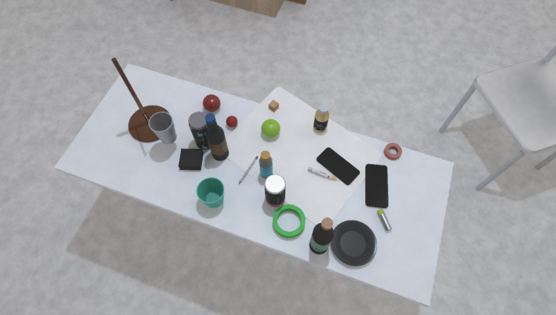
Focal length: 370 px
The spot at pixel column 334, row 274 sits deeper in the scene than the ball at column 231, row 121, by 1.5 feet.
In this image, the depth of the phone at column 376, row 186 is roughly 4.1 feet.
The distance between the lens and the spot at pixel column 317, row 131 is 4.4 feet.
